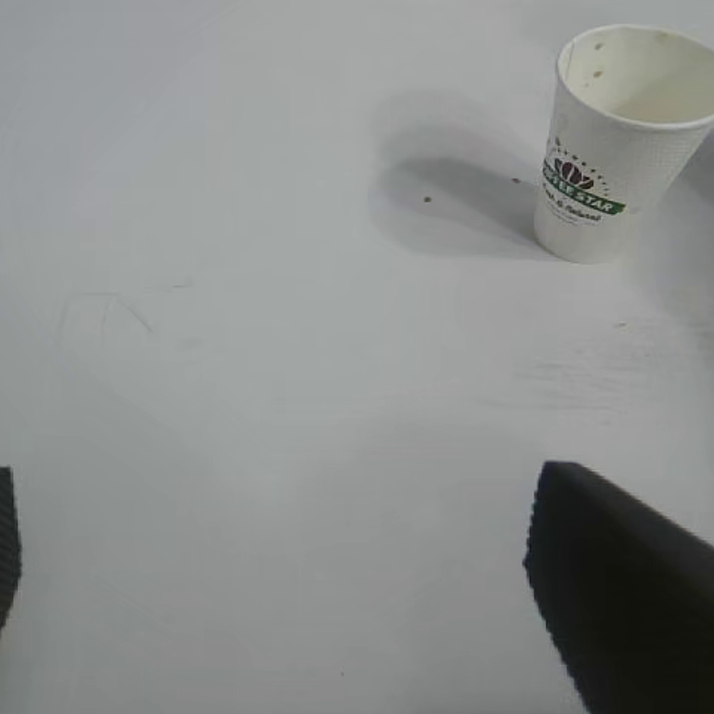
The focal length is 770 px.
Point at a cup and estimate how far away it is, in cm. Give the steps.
Pixel: (644, 92)
Edge pixels: (556, 94), (671, 181)
Size in pixels = sqrt((671 - 556)^2 + (181 - 94)^2) = 144 px
Physical size ≈ 7.6 cm
Depth = focal length * physical size / size in pixels = 770 * 7.6 / 144 = 40.6 cm
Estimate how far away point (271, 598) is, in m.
0.35
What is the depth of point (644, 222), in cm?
48.2
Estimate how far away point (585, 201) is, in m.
0.42
